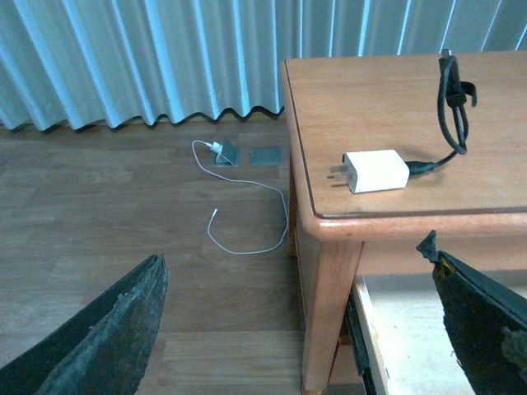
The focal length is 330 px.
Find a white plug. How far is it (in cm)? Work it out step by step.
Pixel: (368, 170)
Opposite edges: (341, 173), (408, 168)
Size in the image = sqrt((408 - 341)**2 + (173 - 168)**2) = 67 px
True size ~ 5.7 cm
Depth = focal length * true size / size in the image = 330 * 5.7 / 67 = 28.1 cm
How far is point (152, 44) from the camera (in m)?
1.261
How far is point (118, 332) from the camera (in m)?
0.072
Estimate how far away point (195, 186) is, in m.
1.164
